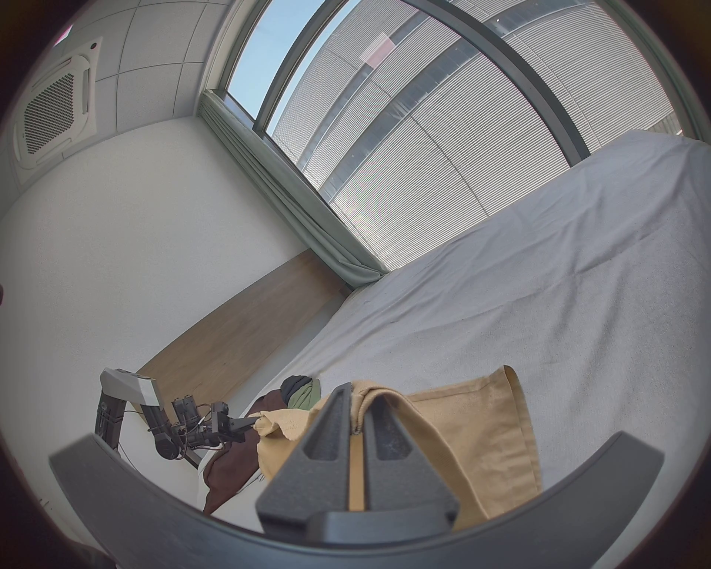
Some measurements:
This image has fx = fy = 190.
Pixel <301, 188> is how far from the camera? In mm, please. 1180 millimetres, roughly.
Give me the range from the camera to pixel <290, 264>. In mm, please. Its depth is about 1283 millimetres.
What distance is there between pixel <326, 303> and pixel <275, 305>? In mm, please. About 353 millimetres, straight-line.
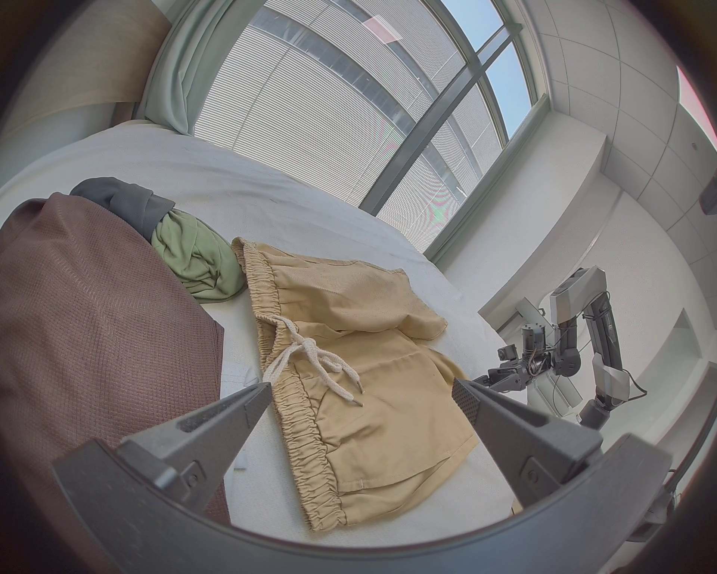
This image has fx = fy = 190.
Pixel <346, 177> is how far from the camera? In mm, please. 1267 millimetres, roughly.
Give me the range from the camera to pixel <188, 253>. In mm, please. Its depth is about 160 millimetres.
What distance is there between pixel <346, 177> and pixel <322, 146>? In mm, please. About 294 millimetres, straight-line.
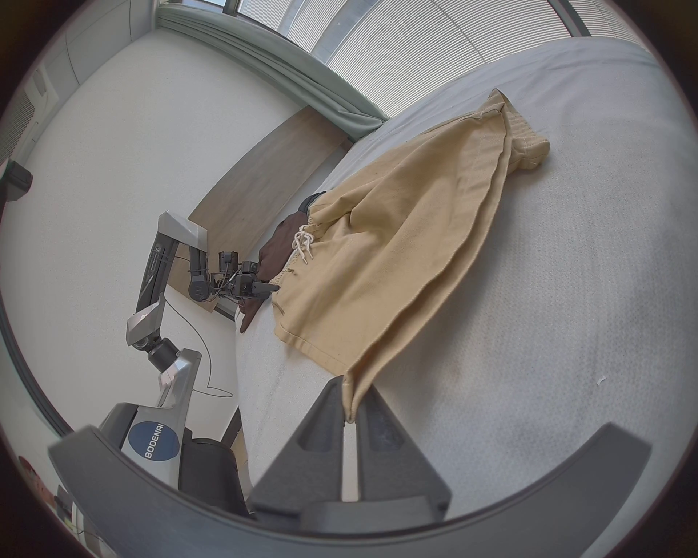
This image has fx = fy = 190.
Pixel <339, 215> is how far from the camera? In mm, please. 311 millimetres, roughly.
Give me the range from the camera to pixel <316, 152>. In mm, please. Its depth is about 1107 millimetres.
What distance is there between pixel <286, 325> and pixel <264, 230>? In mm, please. About 932 millimetres, straight-line.
